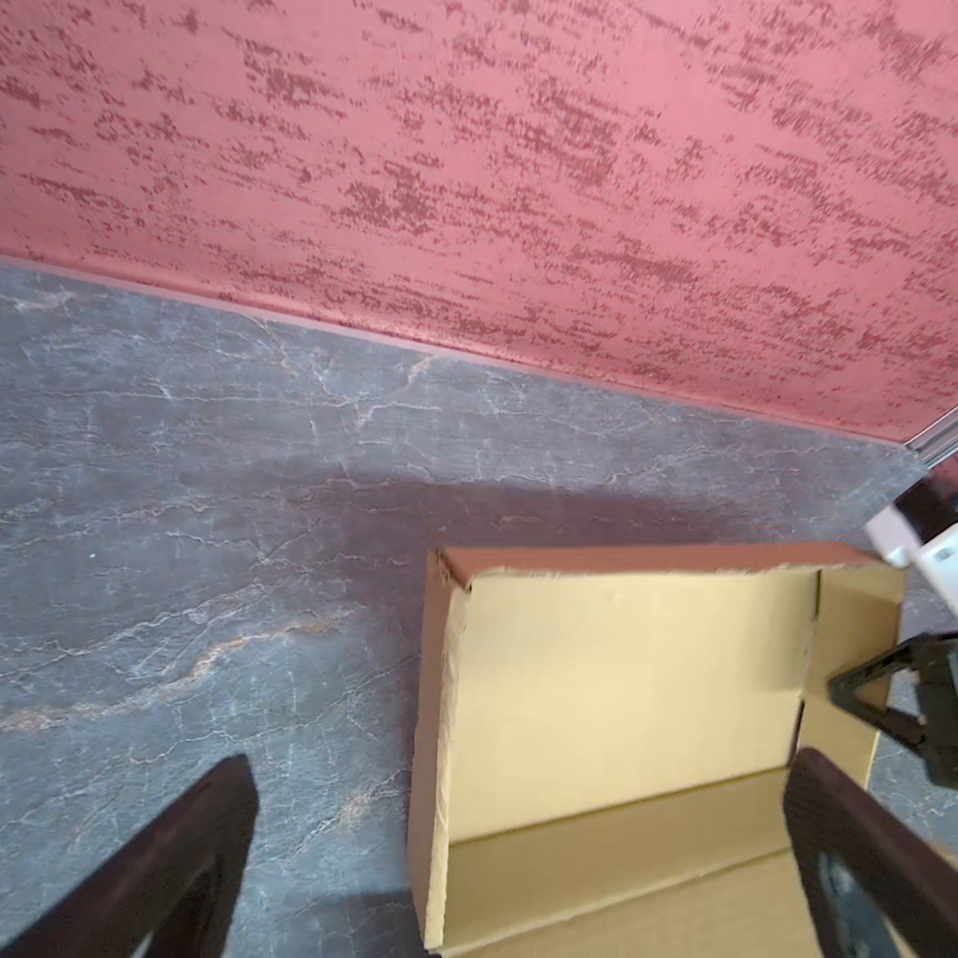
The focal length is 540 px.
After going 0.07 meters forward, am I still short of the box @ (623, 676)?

Yes.

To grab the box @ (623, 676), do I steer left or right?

Right.

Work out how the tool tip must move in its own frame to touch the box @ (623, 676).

0.061 meters to the right; 0.155 meters down; 0.172 meters forward.

